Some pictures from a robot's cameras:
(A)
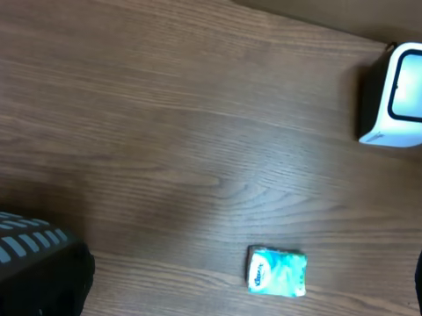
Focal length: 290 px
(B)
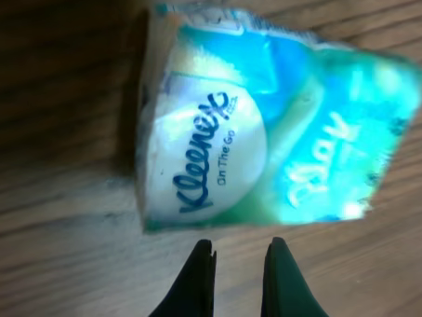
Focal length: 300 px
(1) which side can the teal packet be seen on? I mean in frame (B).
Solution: right
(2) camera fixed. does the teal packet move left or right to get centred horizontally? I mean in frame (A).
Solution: left
